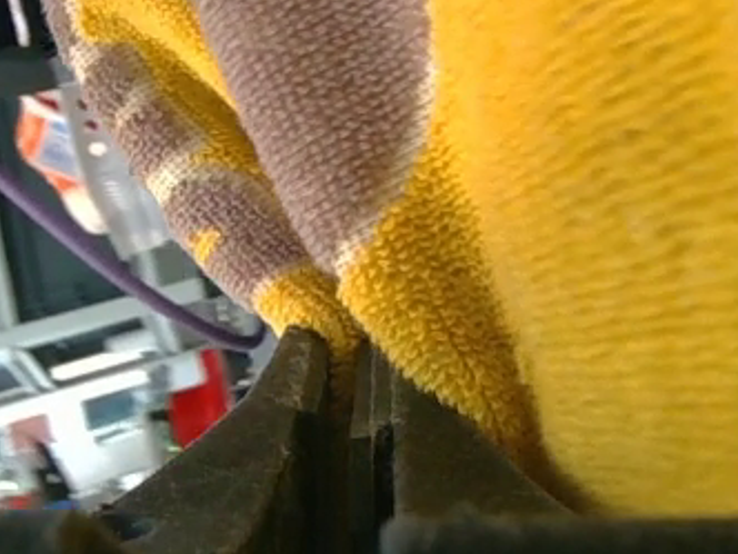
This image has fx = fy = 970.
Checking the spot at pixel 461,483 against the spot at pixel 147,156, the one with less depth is the spot at pixel 461,483.
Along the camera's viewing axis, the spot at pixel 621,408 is 4 inches out.
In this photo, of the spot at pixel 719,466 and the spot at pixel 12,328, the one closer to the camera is the spot at pixel 719,466.
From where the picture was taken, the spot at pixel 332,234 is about 4 inches away.
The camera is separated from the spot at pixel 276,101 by 4 inches.
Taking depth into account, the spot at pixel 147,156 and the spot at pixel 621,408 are 3 inches apart.
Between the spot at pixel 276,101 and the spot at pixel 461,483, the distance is 2 inches.
